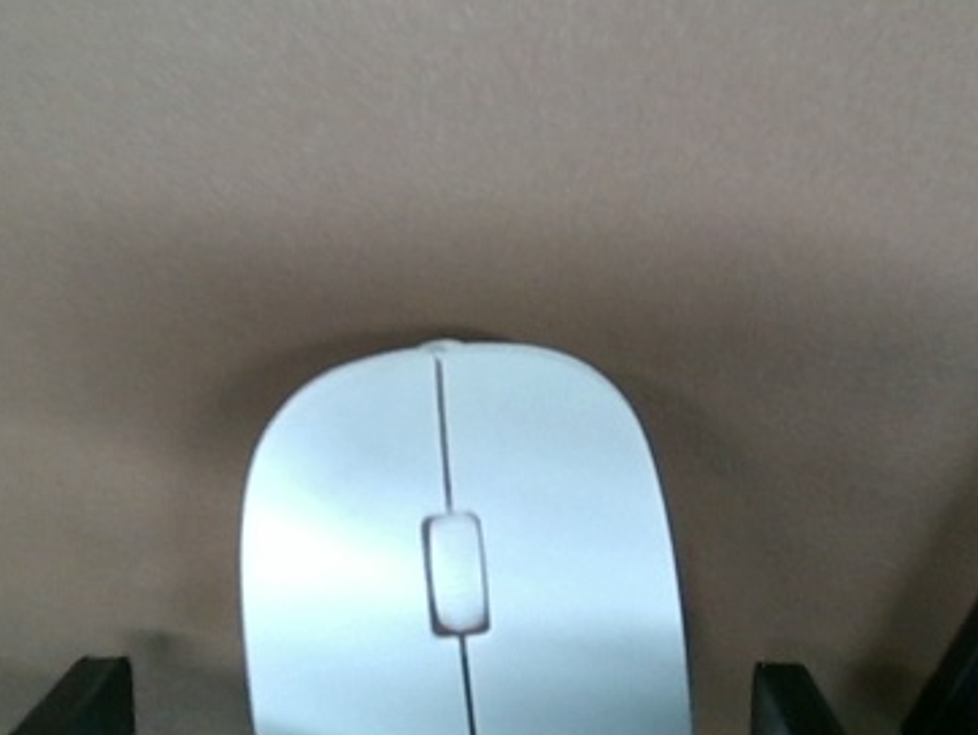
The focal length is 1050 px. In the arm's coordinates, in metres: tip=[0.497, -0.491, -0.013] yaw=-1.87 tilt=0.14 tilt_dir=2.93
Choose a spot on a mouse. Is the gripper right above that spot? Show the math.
Mouse: pixel (463, 601)
Where the gripper would land: (445, 686)
Gap right in the picture ≈ 0.004 m
Gap up in the picture ≈ 0.022 m
Picture right, in the arm's axes = (cos(yaw), sin(yaw)) = (cos(-1.87), sin(-1.87)) = (-0.295, -0.956)
Picture up, in the arm's axes = (-sin(yaw), cos(yaw)) = (0.956, -0.295)
Move = gap right * picture right + gap up * picture up = 0.004 * (-0.295, -0.956) + 0.022 * (0.956, -0.295) = (0.020, -0.010) m
Goal = tip + move = (0.497, -0.491) + (0.020, -0.010) = (0.517, -0.501) m
Distance to move = sqrt(0.020^2 + (-0.010)^2) = 0.022 m
Lined up (within 0.02 m)? 0.022 >= 0.02, so no
